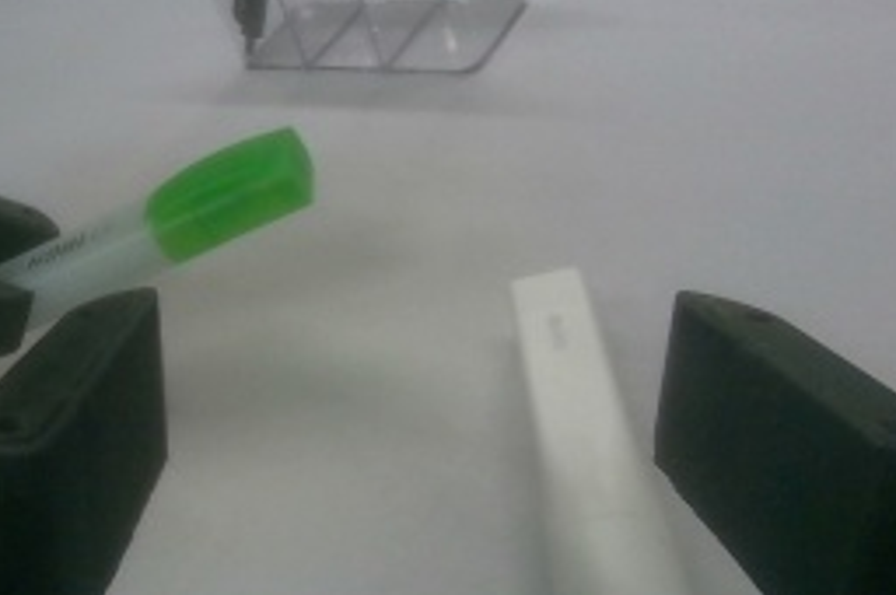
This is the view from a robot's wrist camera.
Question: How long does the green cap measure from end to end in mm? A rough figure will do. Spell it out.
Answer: forty-three millimetres

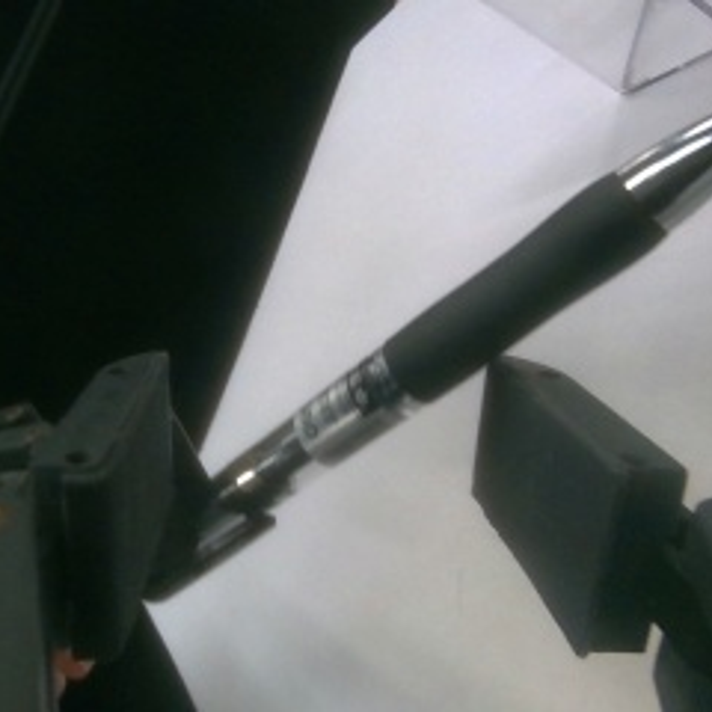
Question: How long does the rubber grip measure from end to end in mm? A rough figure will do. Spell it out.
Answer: thirty-eight millimetres

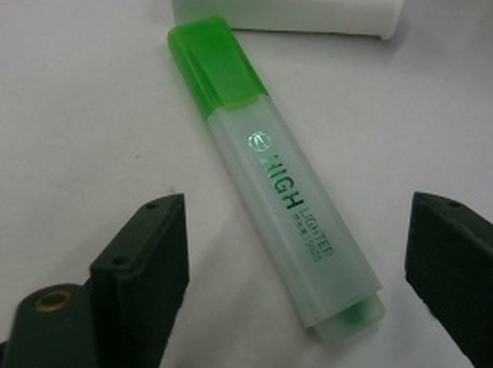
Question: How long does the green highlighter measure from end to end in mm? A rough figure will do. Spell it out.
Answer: one hundred nineteen millimetres

